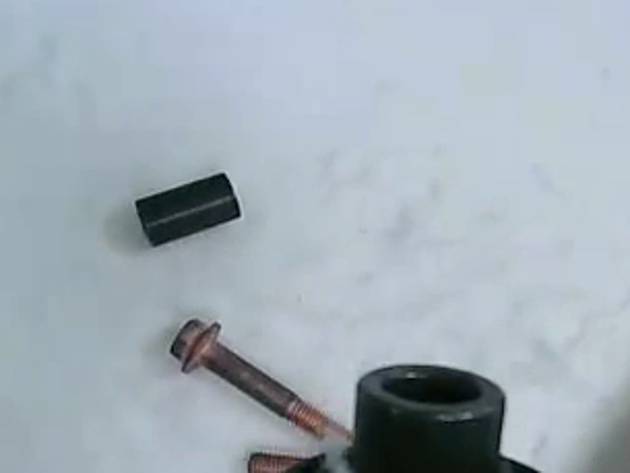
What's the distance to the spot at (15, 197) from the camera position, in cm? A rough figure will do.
Depth: 35 centimetres.
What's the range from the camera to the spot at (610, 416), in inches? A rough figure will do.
Roughly 13 inches from the viewpoint.
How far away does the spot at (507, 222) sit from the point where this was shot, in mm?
About 352 millimetres.
